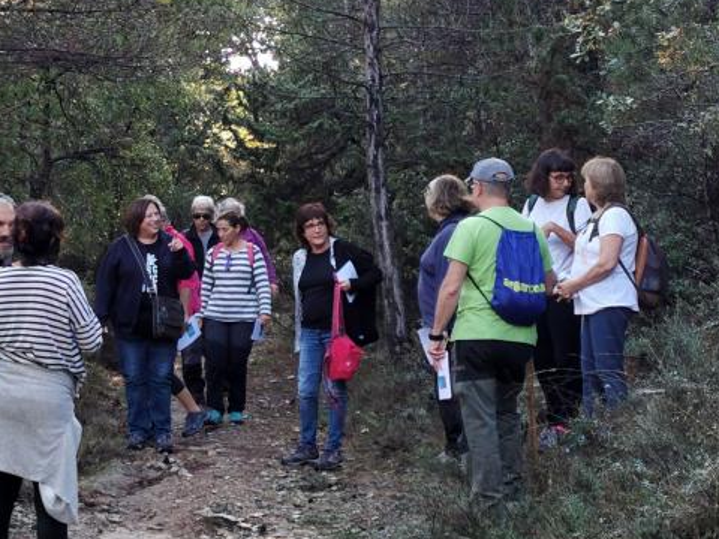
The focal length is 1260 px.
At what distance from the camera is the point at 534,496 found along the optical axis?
7096 millimetres

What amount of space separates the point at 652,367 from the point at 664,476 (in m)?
4.82

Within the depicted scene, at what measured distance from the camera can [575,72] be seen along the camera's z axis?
15269 millimetres

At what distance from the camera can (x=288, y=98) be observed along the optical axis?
621 inches

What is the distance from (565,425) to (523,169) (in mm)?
7764

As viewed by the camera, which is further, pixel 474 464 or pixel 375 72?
pixel 375 72

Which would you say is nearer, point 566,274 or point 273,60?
point 566,274

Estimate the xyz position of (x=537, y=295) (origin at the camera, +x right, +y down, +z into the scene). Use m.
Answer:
(0.96, 0.14, 6.99)

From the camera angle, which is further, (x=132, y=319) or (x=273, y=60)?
(x=273, y=60)

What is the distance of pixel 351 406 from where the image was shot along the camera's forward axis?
1243cm

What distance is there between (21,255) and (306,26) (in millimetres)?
10393

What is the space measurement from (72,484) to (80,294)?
36.1 inches

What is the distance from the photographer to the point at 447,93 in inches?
650

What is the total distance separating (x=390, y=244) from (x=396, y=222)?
206cm

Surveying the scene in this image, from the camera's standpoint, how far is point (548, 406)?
877 centimetres

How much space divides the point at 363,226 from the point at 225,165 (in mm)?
2882

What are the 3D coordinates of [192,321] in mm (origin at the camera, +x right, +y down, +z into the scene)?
(-1536, 477, 11511)

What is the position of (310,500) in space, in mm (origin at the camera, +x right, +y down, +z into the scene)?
(-353, 1660, 9078)

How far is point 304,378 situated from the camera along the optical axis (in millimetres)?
9892

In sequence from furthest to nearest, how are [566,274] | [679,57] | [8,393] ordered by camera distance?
1. [679,57]
2. [566,274]
3. [8,393]

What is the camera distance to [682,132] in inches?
560

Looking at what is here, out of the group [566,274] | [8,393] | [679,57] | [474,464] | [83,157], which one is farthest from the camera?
[83,157]

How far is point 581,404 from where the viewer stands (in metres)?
8.33
